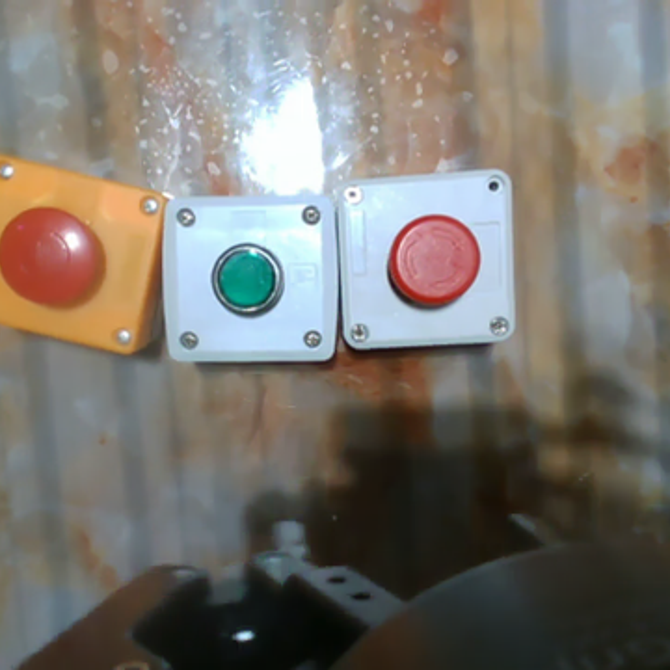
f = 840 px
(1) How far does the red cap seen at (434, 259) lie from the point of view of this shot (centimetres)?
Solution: Around 32.9 centimetres.
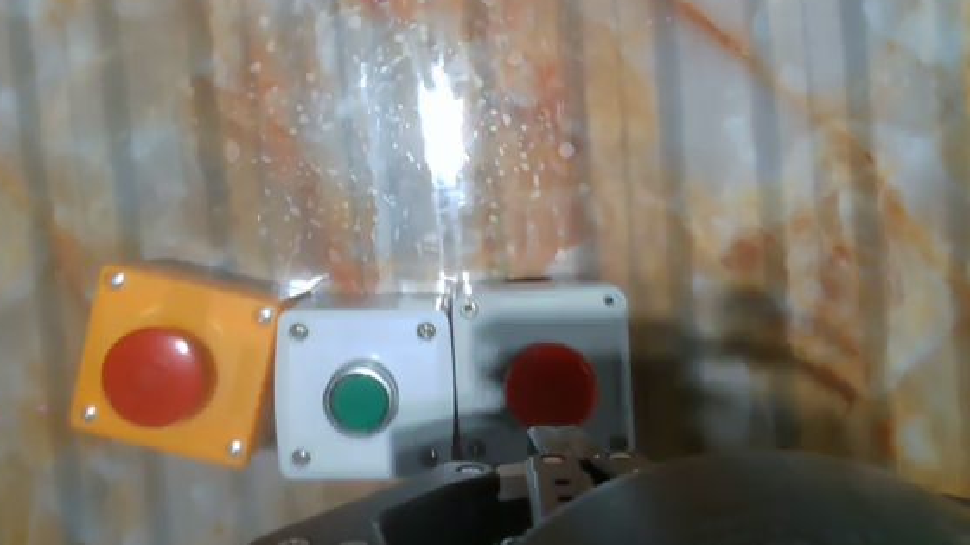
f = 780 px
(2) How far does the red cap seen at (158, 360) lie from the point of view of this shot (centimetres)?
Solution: Around 31.2 centimetres.
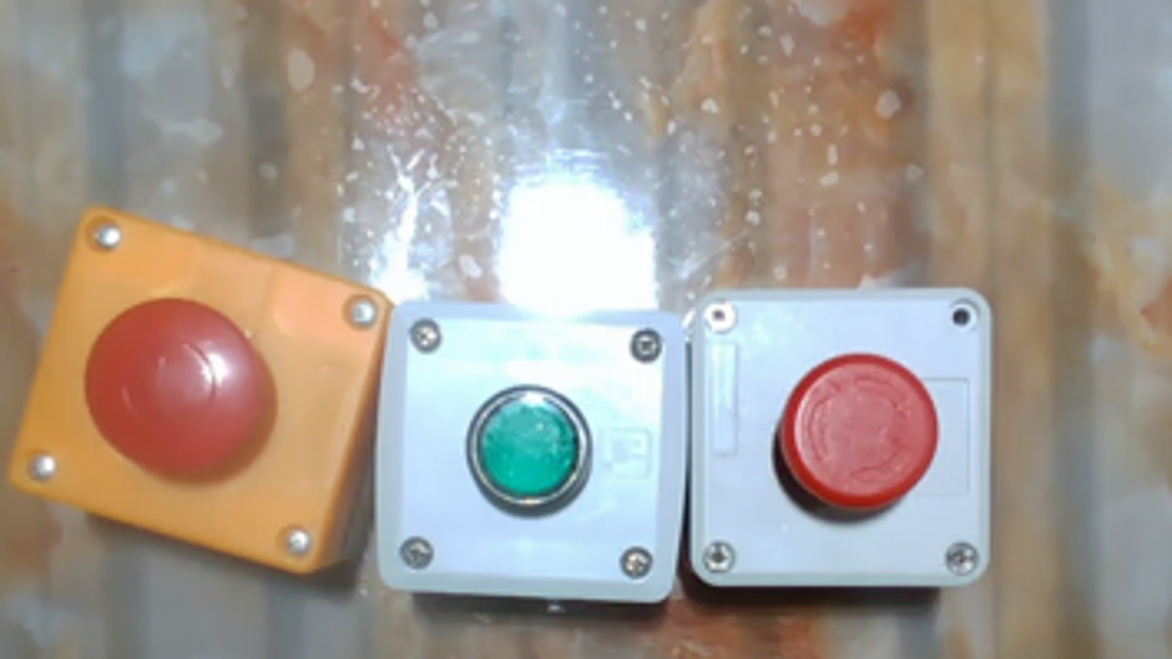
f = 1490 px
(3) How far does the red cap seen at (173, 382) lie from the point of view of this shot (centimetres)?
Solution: Around 34.3 centimetres.
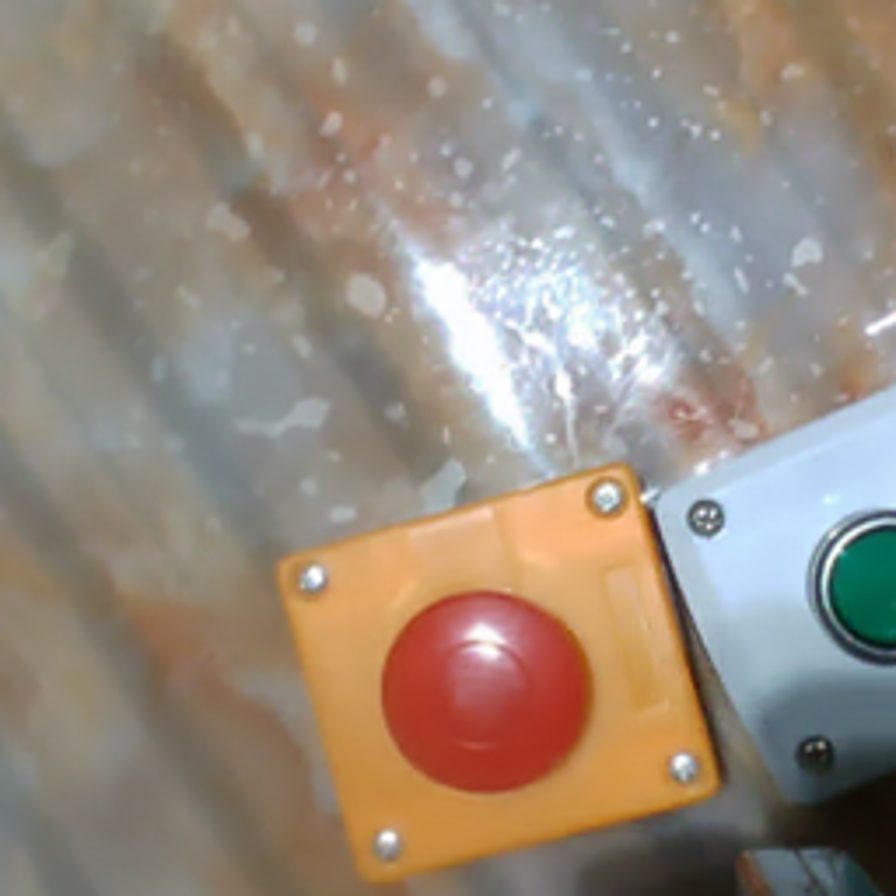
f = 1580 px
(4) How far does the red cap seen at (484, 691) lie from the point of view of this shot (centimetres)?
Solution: Around 30.6 centimetres.
